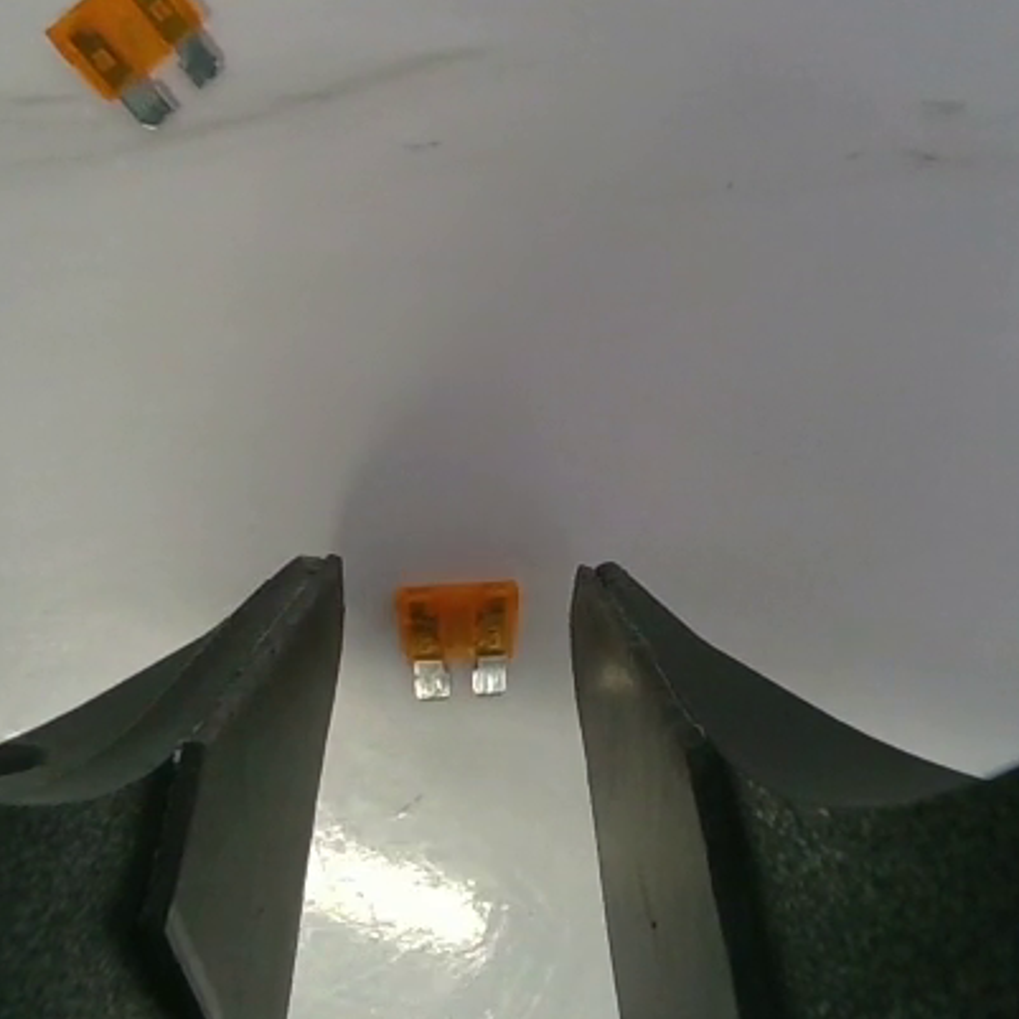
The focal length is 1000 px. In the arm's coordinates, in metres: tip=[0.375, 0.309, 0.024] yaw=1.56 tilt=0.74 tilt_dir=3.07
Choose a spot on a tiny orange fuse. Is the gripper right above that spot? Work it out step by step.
Tiny orange fuse: pixel (463, 621)
Going straight down, the gripper lands at: (436, 569)
Error right in the picture ≈ 0.004 m
Error up in the picture ≈ -0.009 m
Picture right, in the arm's axes = (cos(yaw), sin(yaw)) = (cos(1.56), sin(1.56)) = (0.011, 1.000)
Picture up, in the arm's axes = (-sin(yaw), cos(yaw)) = (-1.000, 0.011)
Move = error right × picture right + error up × picture up = 0.004 × (0.011, 1.000) + (-0.009) × (-1.000, 0.011) = (0.009, 0.004) m
Target = tip + move = (0.375, 0.309) + (0.009, 0.004) = (0.384, 0.313) m
Distance to move = √(0.009² + 0.004²) = 0.010 m
Lined up (within 0.02 m)? 0.010 < 0.02, so yes
